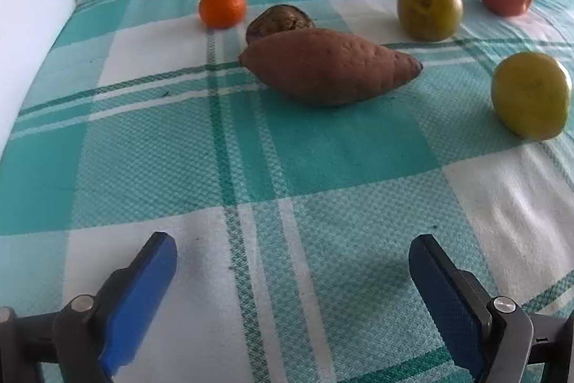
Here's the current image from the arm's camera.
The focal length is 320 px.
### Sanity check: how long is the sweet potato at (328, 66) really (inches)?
3.2 in

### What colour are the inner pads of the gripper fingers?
Blue

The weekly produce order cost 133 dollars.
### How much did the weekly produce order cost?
133 dollars

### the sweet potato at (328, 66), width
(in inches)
1.5 in

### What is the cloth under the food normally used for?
Covering a table

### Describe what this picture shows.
A two-fingered gripper reaches over a checked cloth with a sweet potato and several round fruits or vegetables on it.

